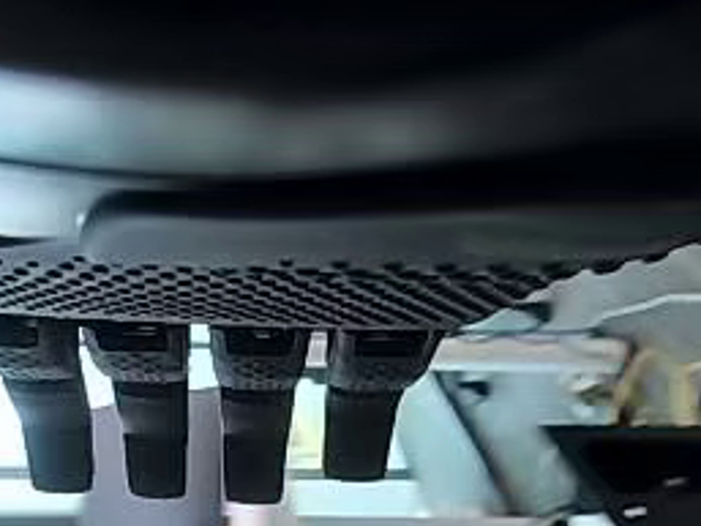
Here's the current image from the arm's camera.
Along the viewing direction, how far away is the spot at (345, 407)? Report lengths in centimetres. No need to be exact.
about 18 centimetres
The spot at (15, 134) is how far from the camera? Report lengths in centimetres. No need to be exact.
about 5 centimetres
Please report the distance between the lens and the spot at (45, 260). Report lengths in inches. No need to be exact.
about 3 inches
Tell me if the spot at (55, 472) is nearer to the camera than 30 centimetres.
yes
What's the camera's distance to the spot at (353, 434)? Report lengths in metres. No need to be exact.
about 0.18 metres
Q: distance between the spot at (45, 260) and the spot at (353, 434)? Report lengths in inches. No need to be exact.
about 5 inches
